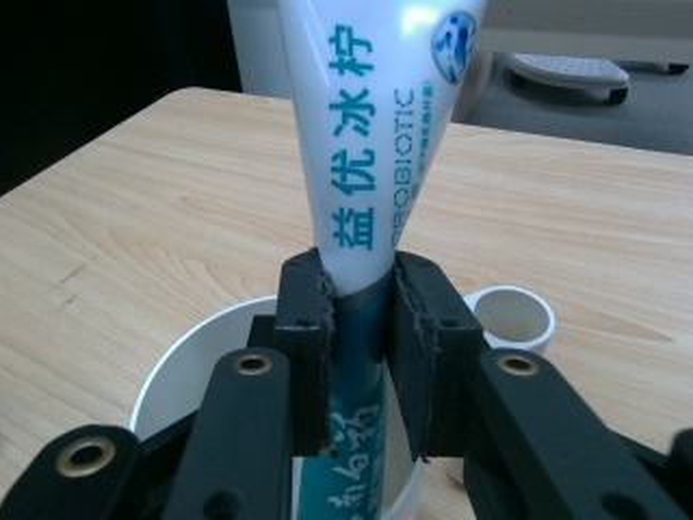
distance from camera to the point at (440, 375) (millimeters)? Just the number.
75

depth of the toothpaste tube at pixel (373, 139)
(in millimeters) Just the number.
79

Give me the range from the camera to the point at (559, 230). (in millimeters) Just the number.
308

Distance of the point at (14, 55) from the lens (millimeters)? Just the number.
1120

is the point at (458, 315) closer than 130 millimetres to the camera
yes

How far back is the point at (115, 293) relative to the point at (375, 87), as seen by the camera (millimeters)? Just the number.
215

